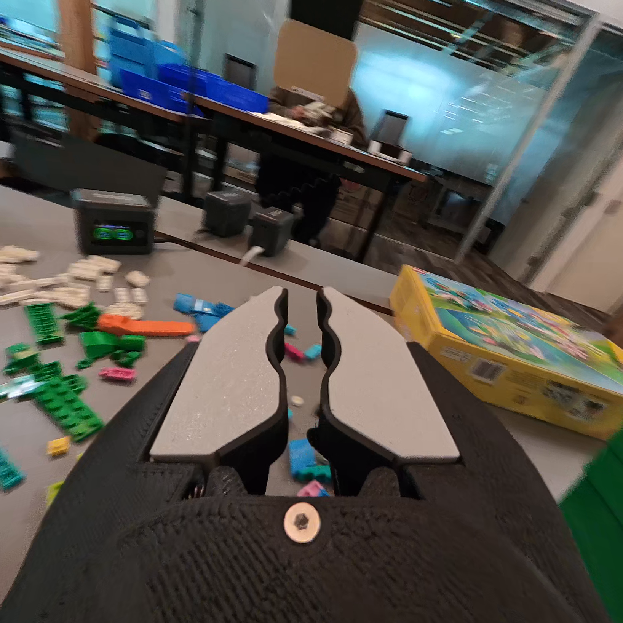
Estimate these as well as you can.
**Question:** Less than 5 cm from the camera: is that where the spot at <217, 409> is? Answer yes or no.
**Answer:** no

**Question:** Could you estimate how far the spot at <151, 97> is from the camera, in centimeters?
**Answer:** 154.5 cm

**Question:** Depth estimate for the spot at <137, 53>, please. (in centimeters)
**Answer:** 163.3 cm

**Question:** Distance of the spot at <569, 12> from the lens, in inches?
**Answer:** 108.1 in

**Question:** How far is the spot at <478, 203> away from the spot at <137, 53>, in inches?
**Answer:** 137.7 in

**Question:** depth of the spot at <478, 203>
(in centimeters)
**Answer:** 361.1 cm

